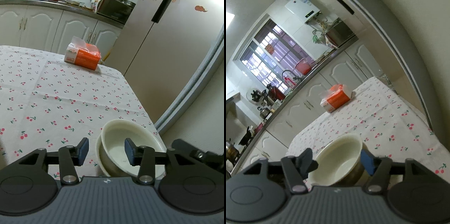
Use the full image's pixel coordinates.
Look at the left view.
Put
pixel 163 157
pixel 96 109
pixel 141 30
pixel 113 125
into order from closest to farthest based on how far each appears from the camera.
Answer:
pixel 163 157, pixel 113 125, pixel 96 109, pixel 141 30

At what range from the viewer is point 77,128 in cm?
22.7

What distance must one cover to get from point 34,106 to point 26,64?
0.173m

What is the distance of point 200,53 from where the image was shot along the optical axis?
0.360m

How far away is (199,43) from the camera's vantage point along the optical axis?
0.357 meters

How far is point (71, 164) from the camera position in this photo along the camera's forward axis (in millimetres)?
73

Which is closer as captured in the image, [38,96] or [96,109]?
[38,96]

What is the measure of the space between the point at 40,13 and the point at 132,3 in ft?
3.217

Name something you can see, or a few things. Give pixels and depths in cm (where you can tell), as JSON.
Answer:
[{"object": "cream bowl", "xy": [133, 138]}, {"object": "cherry-print table", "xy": [45, 96], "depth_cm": 24.5}, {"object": "orange tissue box", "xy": [82, 57], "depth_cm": 38.8}, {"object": "tall fridge", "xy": [168, 59], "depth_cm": 52.3}]

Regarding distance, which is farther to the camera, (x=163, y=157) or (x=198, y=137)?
(x=198, y=137)

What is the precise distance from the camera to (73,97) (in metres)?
0.284

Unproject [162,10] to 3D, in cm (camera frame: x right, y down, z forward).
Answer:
(29.5, -58.1, 52.7)

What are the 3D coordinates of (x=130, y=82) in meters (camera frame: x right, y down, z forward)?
(0.114, -0.178, 0.774)

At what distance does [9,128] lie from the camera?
0.514 feet

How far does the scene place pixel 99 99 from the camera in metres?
0.324

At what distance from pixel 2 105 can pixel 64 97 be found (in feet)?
0.456

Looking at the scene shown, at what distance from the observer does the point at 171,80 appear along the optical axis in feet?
1.655

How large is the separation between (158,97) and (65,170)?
57.0 cm
